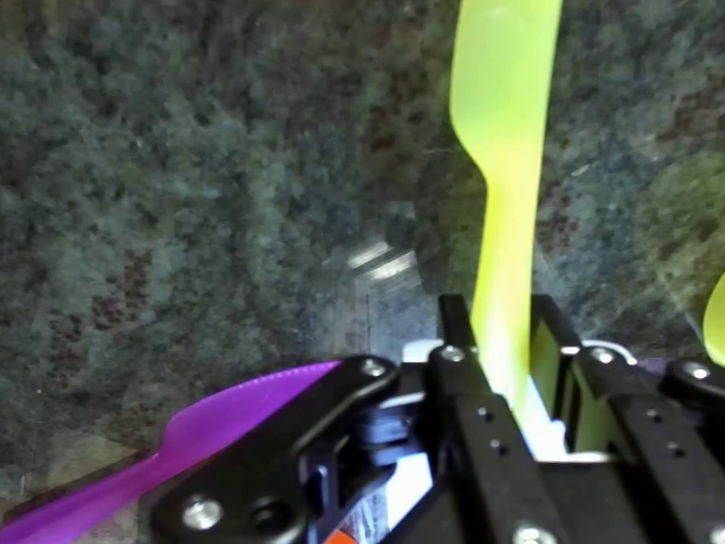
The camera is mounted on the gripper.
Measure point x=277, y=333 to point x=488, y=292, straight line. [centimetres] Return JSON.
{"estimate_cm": 7.2}
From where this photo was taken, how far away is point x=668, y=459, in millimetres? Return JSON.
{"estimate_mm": 83}
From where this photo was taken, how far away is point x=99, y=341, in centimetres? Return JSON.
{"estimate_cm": 18.9}
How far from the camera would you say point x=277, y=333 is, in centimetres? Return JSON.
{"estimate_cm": 18.9}
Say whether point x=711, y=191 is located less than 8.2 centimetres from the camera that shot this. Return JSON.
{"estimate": false}
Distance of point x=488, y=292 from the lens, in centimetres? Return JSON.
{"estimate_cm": 17.6}
